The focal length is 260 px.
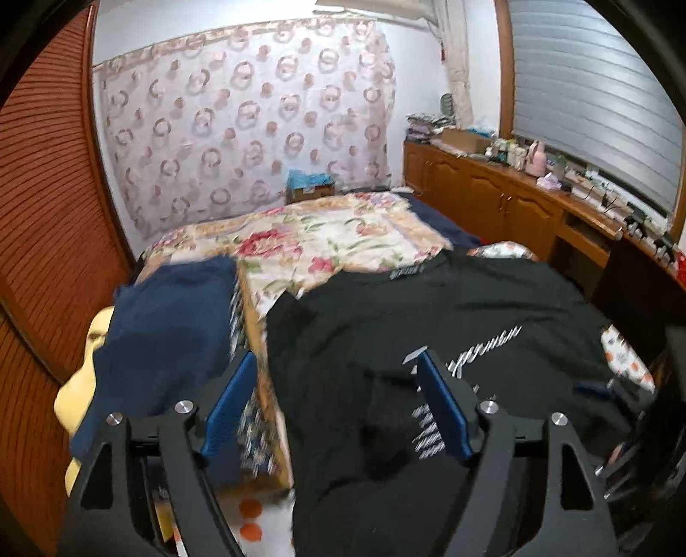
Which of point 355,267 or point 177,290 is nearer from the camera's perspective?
point 177,290

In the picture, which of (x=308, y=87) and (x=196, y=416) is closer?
(x=196, y=416)

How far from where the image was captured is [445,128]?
148.6 cm

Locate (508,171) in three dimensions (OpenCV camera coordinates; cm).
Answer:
(101.1, -70.9, 121.6)

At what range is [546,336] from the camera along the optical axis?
273mm

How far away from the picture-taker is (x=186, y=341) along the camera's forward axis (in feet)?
0.575

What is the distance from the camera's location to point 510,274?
37.6 centimetres

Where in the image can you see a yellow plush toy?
(82, 385)

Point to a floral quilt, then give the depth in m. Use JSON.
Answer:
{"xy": [325, 240], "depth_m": 1.014}

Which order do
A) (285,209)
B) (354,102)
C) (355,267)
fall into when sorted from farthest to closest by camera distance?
(354,102), (285,209), (355,267)

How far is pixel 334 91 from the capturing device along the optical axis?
58.48 inches

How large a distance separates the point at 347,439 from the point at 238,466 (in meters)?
0.097

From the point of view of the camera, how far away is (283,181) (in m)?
1.776

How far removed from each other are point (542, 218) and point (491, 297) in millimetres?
1135

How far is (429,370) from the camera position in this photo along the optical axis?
0.311ft

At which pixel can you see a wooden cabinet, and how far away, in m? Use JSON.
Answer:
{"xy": [514, 205], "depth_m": 1.168}

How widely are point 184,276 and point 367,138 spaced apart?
75.79 inches

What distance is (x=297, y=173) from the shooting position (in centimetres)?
174.2

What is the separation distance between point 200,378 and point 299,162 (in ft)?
6.101

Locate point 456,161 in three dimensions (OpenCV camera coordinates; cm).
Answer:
(78.5, -84.9, 146.7)
